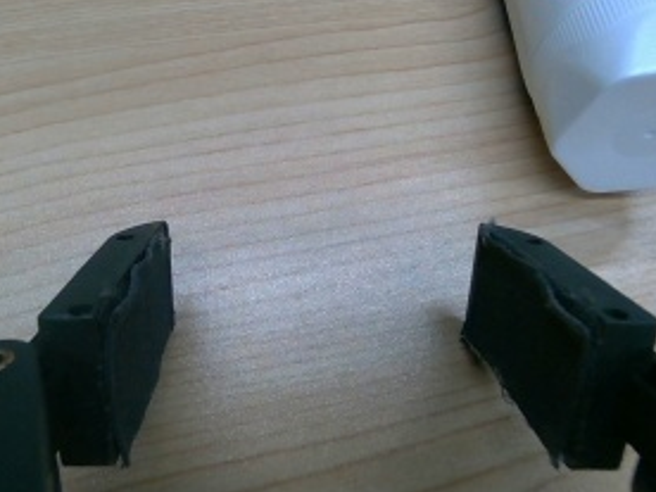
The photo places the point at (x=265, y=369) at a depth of 104 millimetres.
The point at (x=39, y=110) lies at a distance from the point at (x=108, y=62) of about 24 millimetres.
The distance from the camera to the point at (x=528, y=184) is 132 millimetres.
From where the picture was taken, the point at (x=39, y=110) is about 129 millimetres away.
